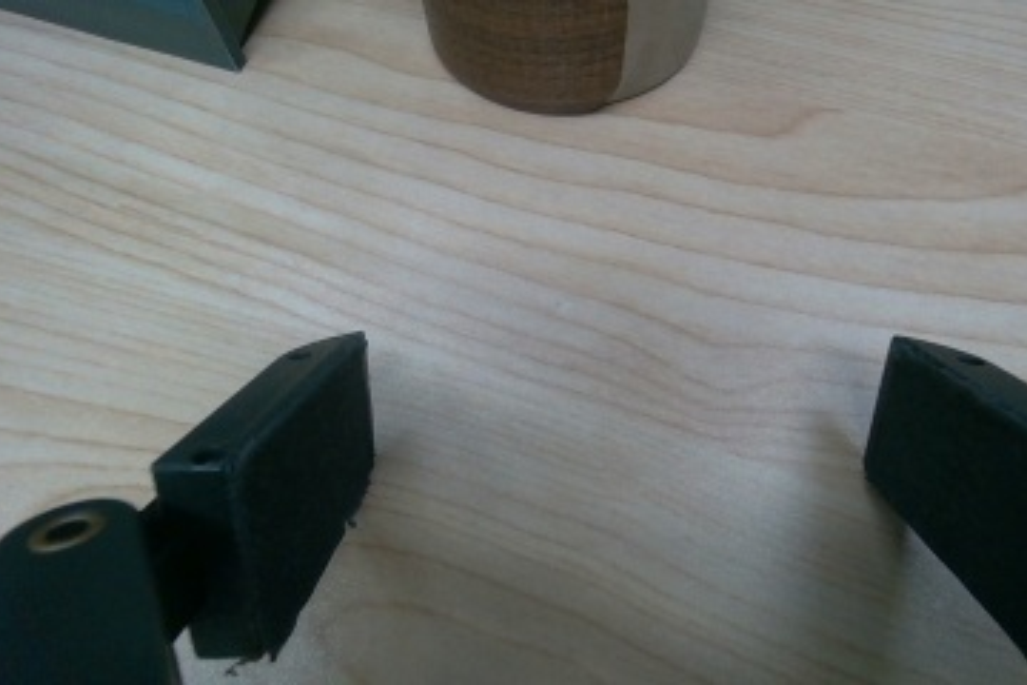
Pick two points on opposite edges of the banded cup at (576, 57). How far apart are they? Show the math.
Actual size ≈ 5.6 cm
Edges: (440, 57), (688, 57)
Size in pixels = 688 - 440 = 248 px
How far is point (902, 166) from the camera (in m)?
0.131
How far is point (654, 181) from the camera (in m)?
0.129
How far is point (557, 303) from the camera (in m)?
0.116
